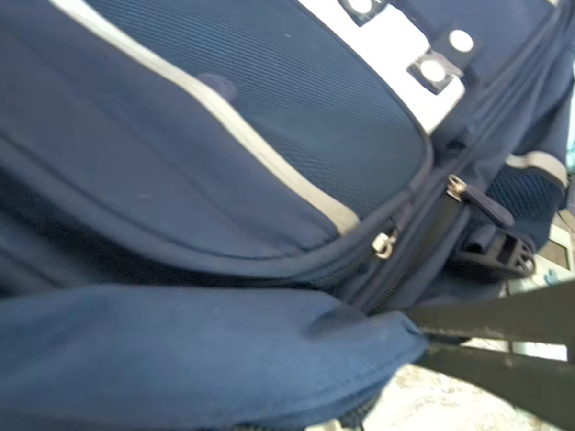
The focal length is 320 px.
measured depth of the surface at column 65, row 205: 8.0 cm.
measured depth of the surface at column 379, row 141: 13.6 cm.
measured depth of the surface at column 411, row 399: 18.2 cm.
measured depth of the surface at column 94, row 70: 10.1 cm.
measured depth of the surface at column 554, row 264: 25.3 cm.
